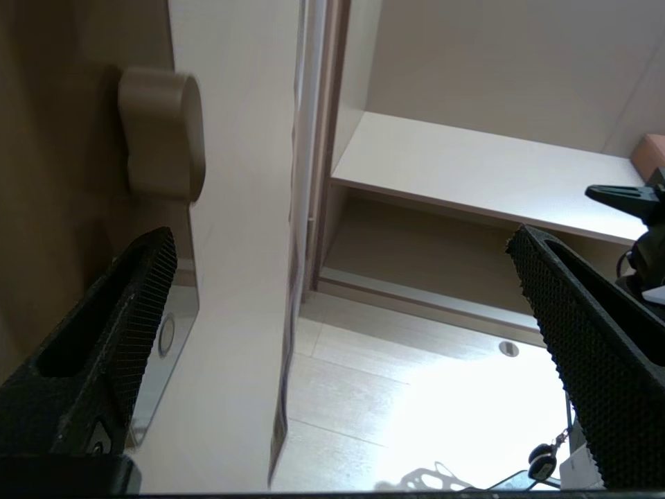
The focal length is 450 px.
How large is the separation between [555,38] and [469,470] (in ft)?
3.697

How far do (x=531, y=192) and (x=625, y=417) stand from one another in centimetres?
120.2

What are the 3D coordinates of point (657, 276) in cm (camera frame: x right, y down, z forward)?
(37.4, 3.1, 54.0)

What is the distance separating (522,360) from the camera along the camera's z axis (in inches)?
52.40

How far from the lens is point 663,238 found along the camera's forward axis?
0.524 meters

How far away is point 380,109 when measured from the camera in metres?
1.482

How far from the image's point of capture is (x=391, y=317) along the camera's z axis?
1325 millimetres

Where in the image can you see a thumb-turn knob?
[161,132]

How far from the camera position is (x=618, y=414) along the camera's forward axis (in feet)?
0.271

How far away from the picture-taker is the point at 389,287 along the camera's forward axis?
133.3 centimetres

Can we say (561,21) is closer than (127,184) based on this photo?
No

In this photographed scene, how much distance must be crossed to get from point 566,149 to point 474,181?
412 mm

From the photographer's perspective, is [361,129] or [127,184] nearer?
[127,184]

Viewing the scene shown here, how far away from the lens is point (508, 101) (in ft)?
4.497

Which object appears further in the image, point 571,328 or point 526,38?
point 526,38

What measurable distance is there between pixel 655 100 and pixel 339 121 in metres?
0.891

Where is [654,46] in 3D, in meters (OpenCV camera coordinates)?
(0.816, -0.516, 1.192)

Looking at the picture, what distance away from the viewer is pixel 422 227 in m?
1.576
